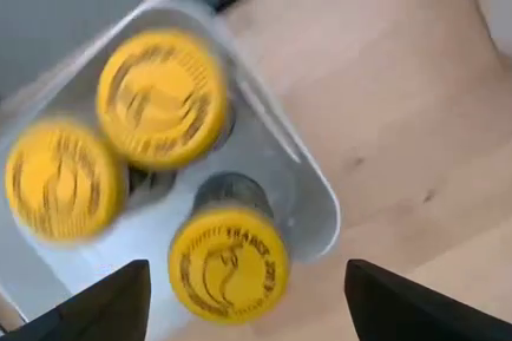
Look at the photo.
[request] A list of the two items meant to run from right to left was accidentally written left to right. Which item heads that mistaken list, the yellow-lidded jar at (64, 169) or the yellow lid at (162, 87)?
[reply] the yellow-lidded jar
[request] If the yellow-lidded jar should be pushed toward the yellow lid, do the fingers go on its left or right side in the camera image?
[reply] left
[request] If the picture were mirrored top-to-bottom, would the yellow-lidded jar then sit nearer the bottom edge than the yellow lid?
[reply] no
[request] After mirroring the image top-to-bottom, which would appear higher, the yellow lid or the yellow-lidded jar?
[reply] the yellow-lidded jar
